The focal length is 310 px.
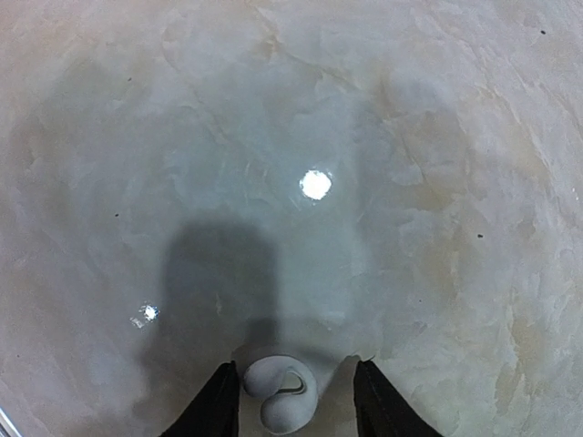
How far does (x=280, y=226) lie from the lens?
9.9cm

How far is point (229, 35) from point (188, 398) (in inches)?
5.26

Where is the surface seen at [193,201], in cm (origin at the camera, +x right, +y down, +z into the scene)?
(-3.2, -0.5, 9.8)

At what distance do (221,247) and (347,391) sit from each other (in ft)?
0.222

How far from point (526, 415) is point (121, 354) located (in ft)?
0.614

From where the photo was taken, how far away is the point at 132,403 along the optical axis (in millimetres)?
91

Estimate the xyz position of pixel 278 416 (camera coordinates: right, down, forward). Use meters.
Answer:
(-0.005, 0.063, 0.084)

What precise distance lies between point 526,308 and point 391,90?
4.27 inches

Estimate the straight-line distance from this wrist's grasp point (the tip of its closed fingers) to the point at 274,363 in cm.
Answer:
0.9

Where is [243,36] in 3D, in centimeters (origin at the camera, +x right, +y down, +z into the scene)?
(-1.8, -6.8, 10.2)

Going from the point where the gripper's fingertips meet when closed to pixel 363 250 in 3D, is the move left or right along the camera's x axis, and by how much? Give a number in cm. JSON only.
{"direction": "right", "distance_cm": 2.2}

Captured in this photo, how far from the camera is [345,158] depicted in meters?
0.102

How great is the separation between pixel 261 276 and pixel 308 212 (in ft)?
0.083

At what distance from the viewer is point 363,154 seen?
10.3 centimetres

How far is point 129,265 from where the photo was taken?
9.5 centimetres

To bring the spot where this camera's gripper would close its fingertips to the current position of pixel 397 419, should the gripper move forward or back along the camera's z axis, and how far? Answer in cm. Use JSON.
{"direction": "back", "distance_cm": 3.5}

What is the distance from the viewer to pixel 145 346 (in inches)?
3.68

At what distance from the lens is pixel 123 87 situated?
0.321ft

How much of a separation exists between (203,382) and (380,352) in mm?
63

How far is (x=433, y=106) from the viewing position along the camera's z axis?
0.106m

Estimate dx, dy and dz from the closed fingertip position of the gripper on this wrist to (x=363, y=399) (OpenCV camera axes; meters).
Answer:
(0.020, 0.002, -0.012)

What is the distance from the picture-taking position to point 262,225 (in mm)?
99
